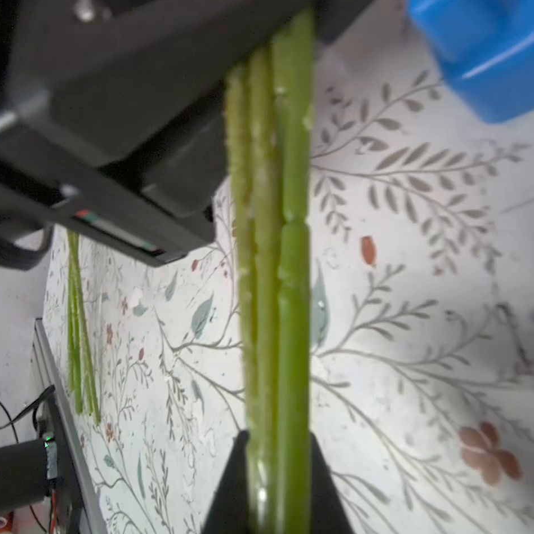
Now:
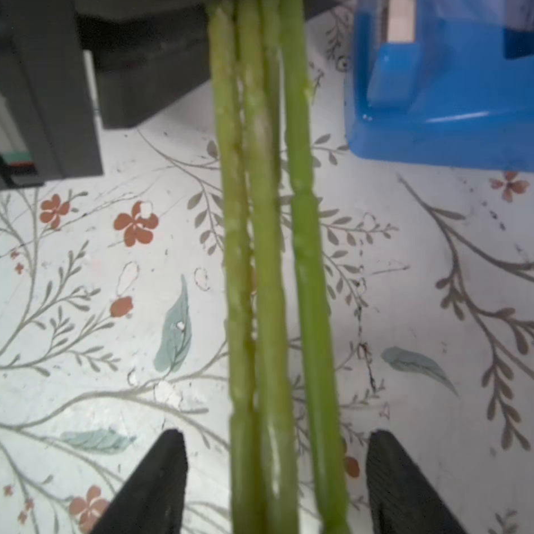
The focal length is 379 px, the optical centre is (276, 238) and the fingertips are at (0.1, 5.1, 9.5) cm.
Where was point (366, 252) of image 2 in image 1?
[491, 188]
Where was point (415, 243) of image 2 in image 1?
out of view
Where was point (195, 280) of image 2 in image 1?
[326, 260]
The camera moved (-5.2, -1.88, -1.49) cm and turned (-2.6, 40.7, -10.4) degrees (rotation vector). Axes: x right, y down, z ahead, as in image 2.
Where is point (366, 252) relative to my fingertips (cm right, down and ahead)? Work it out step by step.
Same point in image 1: (491, 188)
Lens distortion: small
Corrected for the turn = (491, 188) rotated by (2.6, -40.7, 10.4) degrees = (209, 189)
Shift in x = 209 − 366 = -157 px
Pixels from centre = 209 − 276 = -67 px
Depth = (focal length × move right − pixels from centre × move ahead) / shift = (379 × (-5.2) − (-67) × (-1.49)) / (-157) = (-1970.8 − 99.83) / (-157) = -2070.63 / (-157) = 13.2 cm
Right of the camera = (x − centre x) × depth / focal length = (366 − 276) × 13.2 / 379 = 3.1 cm
Down from the camera = (y − centre y) × depth / focal length = (252 − 238) × 13.2 / 379 = 0.5 cm
From the fingertips = (right, down, depth) − fingertips = (3.1, 0.5, 13.2) − (0.1, 5.1, 9.5) = (3.0, -4.6, 3.7) cm
Between the fingers? no
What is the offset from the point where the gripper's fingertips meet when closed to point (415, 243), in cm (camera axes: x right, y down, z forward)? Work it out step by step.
Same point in image 1: out of view, so can't triangulate
Estimated depth ≈ 12.9 cm
Right of the camera = (x − centre x) × depth / focal length = (415 − 276) × 12.9 / 379 = 4.7 cm
Down from the camera = (y − centre y) × depth / focal length = (243 − 238) × 12.9 / 379 = 0.2 cm
From the fingertips = (right, down, depth) − fingertips = (4.7, 0.2, 12.9) − (0.1, 5.1, 9.5) = (4.6, -4.9, 3.4) cm
Between the fingers? no
